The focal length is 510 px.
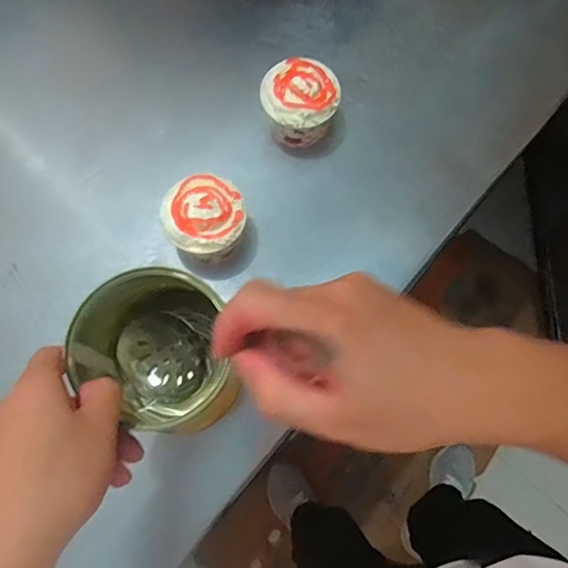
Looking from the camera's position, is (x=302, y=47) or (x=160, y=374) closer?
(x=160, y=374)

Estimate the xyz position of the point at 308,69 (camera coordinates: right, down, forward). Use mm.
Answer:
(25, -219, 519)

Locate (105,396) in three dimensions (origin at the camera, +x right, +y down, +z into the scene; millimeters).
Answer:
(-96, 61, 273)

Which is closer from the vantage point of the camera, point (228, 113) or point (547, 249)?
point (228, 113)

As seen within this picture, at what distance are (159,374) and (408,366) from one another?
0.234 m

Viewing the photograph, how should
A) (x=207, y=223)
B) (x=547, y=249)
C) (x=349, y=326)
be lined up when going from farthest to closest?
(x=547, y=249) → (x=207, y=223) → (x=349, y=326)

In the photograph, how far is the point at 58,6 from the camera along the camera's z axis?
624mm

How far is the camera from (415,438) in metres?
0.214

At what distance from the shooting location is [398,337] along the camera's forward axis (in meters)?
0.215

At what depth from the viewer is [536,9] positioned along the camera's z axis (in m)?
0.641

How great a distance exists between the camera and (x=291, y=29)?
0.598 meters

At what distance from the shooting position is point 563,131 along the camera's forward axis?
101.2cm

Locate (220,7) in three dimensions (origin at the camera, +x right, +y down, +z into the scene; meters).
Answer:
(-0.077, -0.333, 0.614)

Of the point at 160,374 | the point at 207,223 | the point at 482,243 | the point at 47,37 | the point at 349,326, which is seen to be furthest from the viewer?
the point at 482,243

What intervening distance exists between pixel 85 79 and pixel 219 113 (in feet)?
0.588

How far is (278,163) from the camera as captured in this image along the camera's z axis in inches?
22.35

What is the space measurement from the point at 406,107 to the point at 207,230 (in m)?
0.277

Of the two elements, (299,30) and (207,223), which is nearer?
(207,223)

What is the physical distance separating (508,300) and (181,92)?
0.995 meters

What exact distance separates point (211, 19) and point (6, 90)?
0.896 feet

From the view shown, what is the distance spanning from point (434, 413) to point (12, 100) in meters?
0.656

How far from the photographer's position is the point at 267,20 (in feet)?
1.979

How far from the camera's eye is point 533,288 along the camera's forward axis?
1.297m
